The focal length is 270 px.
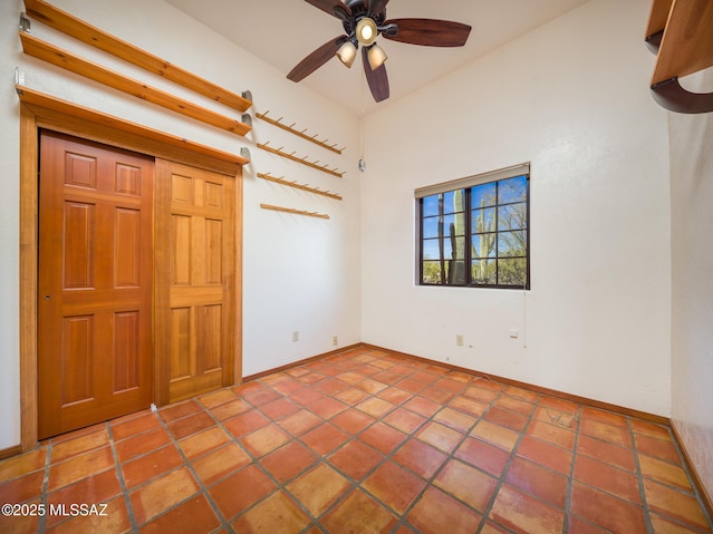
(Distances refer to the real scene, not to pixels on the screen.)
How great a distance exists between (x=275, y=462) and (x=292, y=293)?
181 cm

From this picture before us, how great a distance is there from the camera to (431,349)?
3273 millimetres

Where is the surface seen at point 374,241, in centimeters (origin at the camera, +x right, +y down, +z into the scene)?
(26, -37, 390)

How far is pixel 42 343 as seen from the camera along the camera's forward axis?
180 cm

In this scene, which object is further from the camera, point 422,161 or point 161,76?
point 422,161

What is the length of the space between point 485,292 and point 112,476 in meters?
3.18

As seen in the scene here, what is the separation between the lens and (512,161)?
2.68m

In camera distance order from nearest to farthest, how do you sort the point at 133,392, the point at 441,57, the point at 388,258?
the point at 133,392 → the point at 441,57 → the point at 388,258

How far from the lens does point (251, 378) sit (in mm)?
2810

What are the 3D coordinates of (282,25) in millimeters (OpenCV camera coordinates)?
(-677, -2231, 2502)

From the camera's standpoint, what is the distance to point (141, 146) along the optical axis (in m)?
2.17

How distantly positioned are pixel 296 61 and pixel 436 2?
1507 millimetres

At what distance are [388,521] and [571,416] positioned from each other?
1.77 metres

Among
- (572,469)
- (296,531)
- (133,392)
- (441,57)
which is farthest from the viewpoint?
(441,57)

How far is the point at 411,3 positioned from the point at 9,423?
4115 mm

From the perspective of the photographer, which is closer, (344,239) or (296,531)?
(296,531)

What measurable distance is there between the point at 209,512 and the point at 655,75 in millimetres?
2636

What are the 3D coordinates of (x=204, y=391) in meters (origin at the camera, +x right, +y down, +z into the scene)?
(-1.42, 1.17, 2.54)

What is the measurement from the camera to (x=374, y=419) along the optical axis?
2.09 meters

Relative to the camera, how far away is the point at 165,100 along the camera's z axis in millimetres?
2217

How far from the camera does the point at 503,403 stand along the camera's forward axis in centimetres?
234

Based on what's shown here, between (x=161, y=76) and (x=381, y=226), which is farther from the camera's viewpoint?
(x=381, y=226)

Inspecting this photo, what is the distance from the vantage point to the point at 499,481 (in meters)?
1.49
